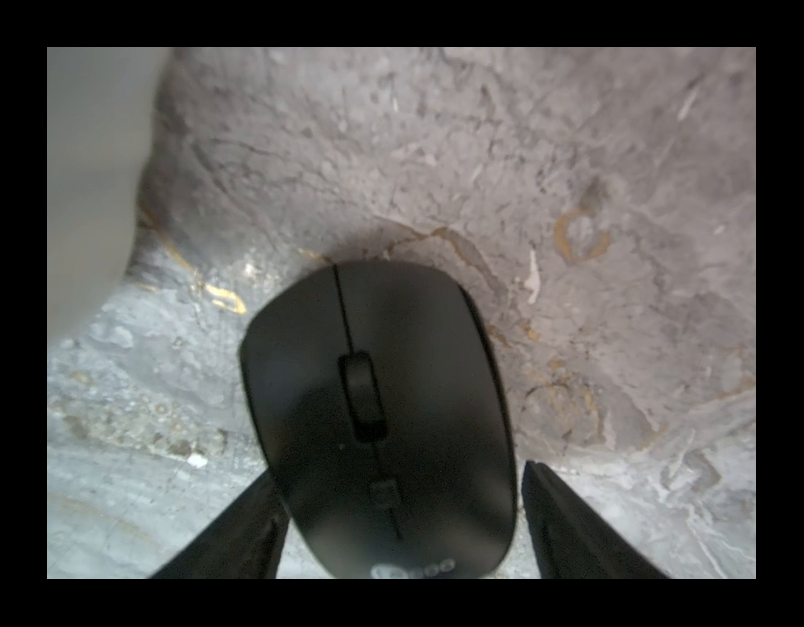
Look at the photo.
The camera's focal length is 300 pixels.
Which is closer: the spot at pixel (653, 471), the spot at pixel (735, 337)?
spot at pixel (735, 337)
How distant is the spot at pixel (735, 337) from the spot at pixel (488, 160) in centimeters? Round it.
9
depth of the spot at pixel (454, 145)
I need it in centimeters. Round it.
6
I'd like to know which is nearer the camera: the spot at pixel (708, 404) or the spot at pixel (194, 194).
spot at pixel (194, 194)
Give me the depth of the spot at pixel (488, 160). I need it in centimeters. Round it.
6
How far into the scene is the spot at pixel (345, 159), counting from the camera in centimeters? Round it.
6
